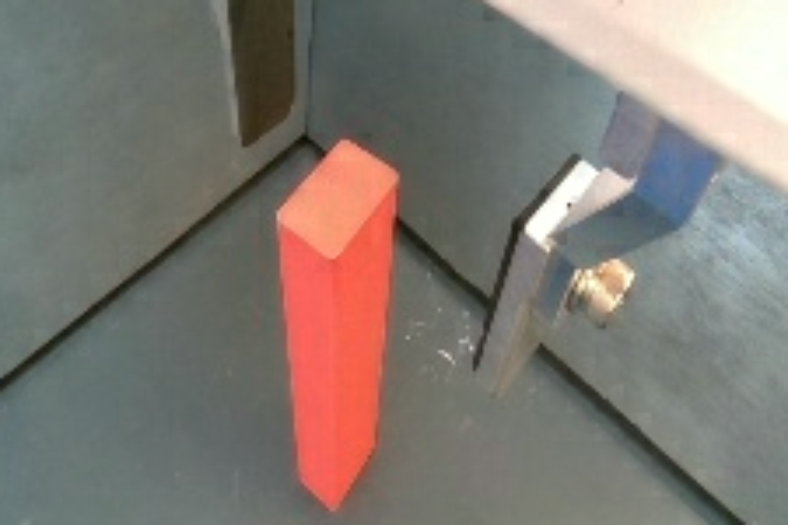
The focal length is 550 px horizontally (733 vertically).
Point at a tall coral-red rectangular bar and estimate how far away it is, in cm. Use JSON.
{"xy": [334, 320], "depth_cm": 19.7}
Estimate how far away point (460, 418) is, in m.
0.324
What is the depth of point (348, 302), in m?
0.200
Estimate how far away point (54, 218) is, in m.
0.338
